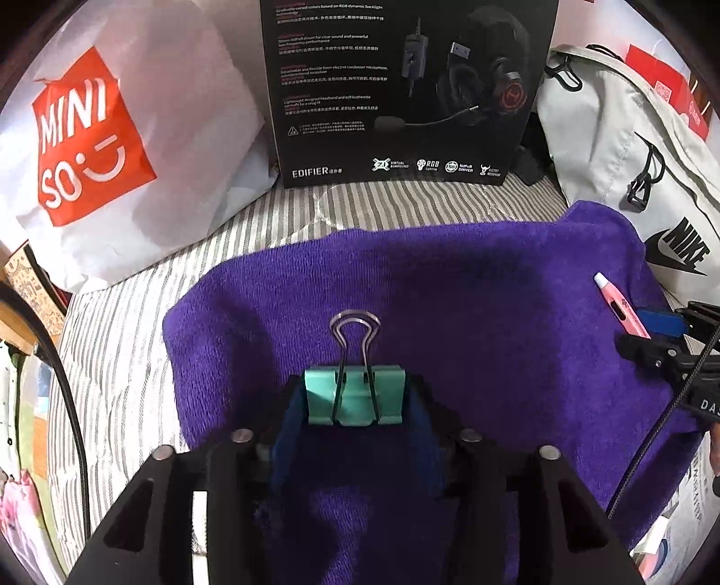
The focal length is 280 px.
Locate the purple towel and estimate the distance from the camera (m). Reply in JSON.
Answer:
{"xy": [472, 306], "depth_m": 0.147}

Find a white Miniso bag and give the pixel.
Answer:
[113, 144]

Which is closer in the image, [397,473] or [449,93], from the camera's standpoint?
[397,473]

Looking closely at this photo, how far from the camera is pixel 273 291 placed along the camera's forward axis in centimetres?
12.7

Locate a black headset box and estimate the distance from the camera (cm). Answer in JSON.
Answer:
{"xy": [405, 90], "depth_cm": 14.3}

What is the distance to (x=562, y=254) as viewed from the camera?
154mm

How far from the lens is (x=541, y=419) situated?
11.5 cm

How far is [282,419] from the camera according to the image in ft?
0.262

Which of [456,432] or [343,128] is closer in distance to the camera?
[456,432]

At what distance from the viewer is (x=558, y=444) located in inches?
4.19

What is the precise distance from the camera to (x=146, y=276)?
16.6 centimetres

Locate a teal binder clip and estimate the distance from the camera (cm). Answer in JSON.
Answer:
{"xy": [355, 396], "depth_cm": 10.9}

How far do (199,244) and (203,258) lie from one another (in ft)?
0.058

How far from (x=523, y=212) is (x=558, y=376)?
0.159 meters

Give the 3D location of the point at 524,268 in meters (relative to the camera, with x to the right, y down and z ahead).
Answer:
(0.110, -0.029, 0.154)

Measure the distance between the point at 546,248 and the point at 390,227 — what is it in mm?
112

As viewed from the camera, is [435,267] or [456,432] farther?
[435,267]

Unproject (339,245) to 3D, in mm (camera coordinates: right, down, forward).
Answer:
(-8, -31, 128)

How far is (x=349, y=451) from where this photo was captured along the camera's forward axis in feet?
0.364

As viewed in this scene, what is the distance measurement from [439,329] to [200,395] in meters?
0.118

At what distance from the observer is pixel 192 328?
0.104m
